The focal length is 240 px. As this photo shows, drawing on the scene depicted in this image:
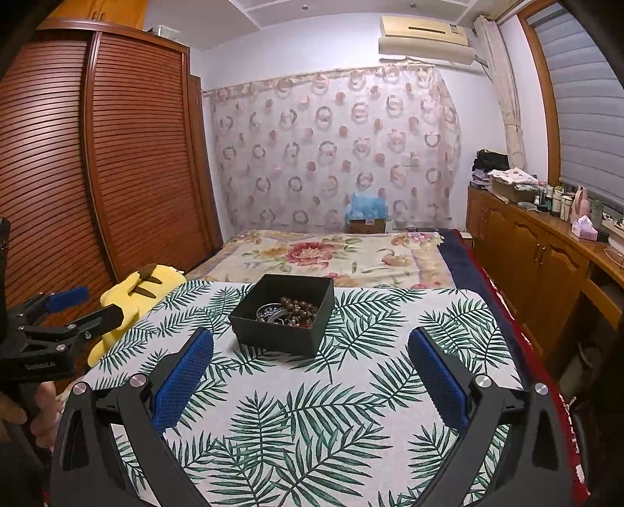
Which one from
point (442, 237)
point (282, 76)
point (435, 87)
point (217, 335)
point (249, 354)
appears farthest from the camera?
point (282, 76)

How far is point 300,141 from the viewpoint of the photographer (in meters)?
1.97

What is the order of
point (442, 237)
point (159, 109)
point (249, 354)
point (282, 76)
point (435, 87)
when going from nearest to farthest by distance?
point (249, 354) → point (159, 109) → point (442, 237) → point (435, 87) → point (282, 76)

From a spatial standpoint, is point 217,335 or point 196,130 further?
point 196,130

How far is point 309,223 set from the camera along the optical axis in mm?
2295

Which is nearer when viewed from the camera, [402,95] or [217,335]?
[217,335]

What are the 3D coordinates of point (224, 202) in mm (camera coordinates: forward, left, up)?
(2354, 906, 632)

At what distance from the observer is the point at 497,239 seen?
4.505 feet

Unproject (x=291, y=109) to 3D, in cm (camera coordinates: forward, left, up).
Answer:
(185.1, 17.2, 138.7)

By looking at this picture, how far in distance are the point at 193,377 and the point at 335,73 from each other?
2.33 metres

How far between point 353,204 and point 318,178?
15.68 inches

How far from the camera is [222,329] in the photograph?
392mm

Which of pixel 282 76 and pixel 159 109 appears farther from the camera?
pixel 282 76

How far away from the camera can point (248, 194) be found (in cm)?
227.5

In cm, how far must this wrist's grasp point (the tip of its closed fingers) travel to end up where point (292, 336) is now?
19.1

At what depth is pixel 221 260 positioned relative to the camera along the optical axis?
123.6 cm

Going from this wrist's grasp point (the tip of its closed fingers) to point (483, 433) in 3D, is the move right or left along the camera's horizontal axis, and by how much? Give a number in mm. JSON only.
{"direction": "right", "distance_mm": 47}

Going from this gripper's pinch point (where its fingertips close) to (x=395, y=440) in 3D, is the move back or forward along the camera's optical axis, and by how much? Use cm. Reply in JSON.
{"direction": "forward", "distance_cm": 6.2}

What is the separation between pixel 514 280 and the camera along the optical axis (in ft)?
3.74

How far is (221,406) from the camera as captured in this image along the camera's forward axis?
0.25 metres

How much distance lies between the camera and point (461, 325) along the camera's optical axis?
32.2 centimetres

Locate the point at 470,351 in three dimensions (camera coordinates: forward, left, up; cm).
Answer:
(27.3, -23.0, -12.7)

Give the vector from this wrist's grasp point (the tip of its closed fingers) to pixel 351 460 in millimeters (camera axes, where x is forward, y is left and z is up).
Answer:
(50, -40, -161)

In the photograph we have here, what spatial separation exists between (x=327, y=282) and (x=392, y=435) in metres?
0.26

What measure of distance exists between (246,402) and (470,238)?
2247 millimetres

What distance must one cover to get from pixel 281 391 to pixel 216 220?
227.6cm

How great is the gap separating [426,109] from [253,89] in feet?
5.21
